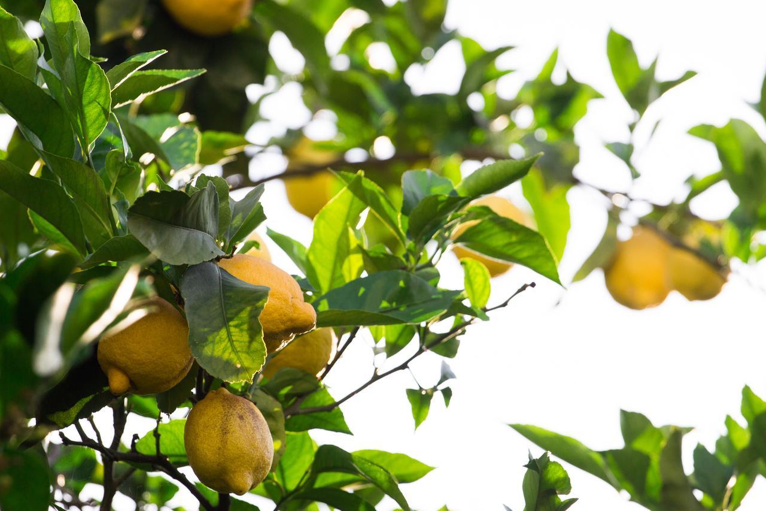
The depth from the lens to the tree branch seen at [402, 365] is 45.3 in.
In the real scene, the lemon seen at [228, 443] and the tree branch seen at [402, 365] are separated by 10.8 in, point to point.
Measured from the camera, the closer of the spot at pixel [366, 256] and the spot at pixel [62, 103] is the spot at pixel [62, 103].
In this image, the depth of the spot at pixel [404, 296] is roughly 40.3 in.
